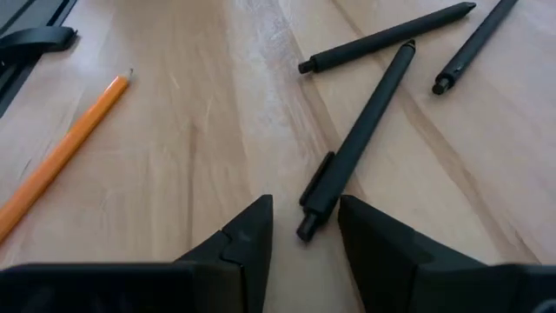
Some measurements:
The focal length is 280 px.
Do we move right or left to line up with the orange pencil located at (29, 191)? Confirmed: left.
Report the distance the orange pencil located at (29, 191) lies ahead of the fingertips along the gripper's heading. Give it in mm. About 13 mm, forward only.
